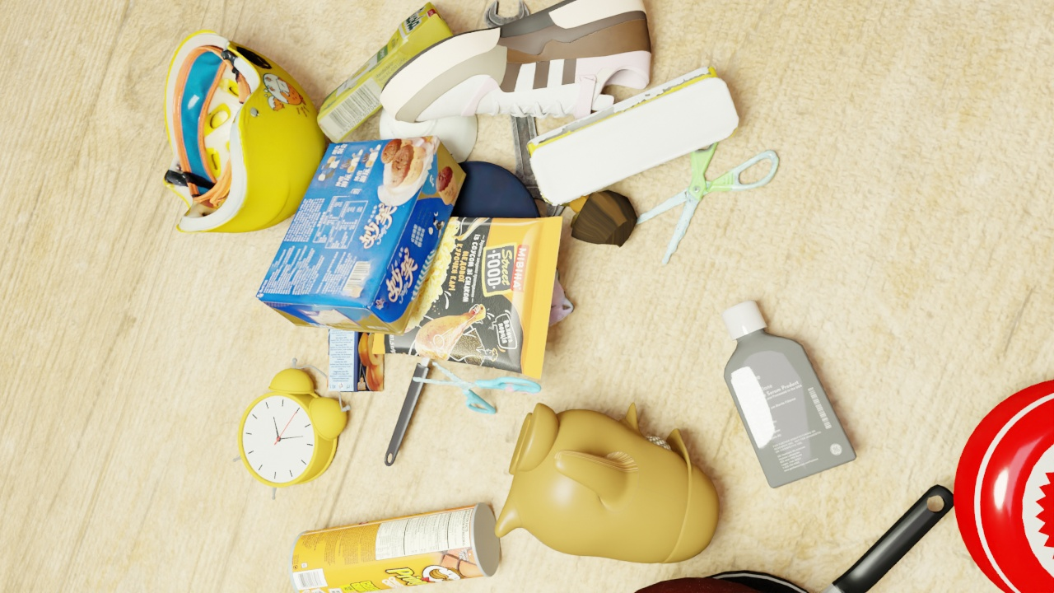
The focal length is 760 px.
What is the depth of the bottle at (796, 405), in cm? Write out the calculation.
Opposite edges: (741, 302), (815, 473)
Real span parallel to the image plane ≈ 18.2 cm
Apparent span = √((815 − 741)² + (473 − 302)²) = 186 px
Distance from the camera = focal length × real span ÷ apparent span = 760 × 18.2 ÷ 186 = 74.4 cm
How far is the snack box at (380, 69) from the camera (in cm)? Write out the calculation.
Opposite edges: (323, 132), (440, 16)
Real span parallel to the image plane ≈ 18.7 cm
Apparent span = √((440 − 323)² + (132 − 16)²) = 165 px
Distance from the camera = focal length × real span ÷ apparent span = 760 × 18.7 ÷ 165 = 86.1 cm
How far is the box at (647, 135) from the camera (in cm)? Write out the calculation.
Opposite edges: (533, 175), (731, 95)
Real span parallel to the image plane ≈ 22.3 cm
Apparent span = √((731 − 533)² + (175 − 95)²) = 214 px
Distance from the camera = focal length × real span ÷ apparent span = 760 × 22.3 ÷ 214 = 79.2 cm
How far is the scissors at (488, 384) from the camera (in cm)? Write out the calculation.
Opposite edges: (413, 377), (540, 390)
Real span parallel to the image plane ≈ 13.2 cm
Apparent span = √((540 − 413)² + (390 − 377)²) = 128 px
Distance from the camera = focal length × real span ÷ apparent span = 760 × 13.2 ÷ 128 = 78.4 cm
